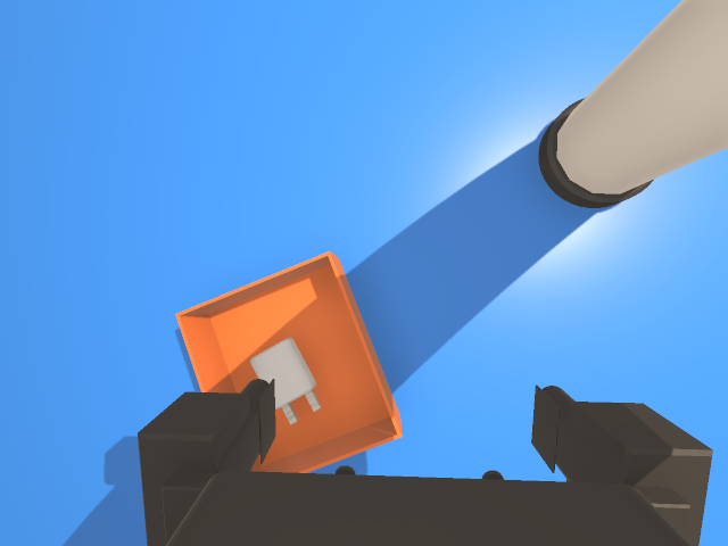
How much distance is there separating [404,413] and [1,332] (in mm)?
380

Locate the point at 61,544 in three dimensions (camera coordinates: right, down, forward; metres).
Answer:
(-0.266, 0.239, 0.308)

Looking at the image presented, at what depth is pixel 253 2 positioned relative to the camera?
1.093 ft

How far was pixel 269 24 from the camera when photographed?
330mm

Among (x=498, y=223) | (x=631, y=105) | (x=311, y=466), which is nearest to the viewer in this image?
(x=631, y=105)

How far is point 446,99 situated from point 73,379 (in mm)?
422

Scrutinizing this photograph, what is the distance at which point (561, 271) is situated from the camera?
29.3 centimetres

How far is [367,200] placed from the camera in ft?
1.018

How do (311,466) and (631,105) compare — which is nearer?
(631,105)

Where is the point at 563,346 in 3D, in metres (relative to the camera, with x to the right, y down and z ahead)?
(0.165, 0.061, 0.289)

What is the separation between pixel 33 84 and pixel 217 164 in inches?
8.25

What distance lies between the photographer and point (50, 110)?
1.118ft

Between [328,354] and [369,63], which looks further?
[369,63]

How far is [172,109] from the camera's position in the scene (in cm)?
33.1

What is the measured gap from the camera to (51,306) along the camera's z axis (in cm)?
32.5

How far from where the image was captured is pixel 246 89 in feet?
1.073

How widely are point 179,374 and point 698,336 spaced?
438mm
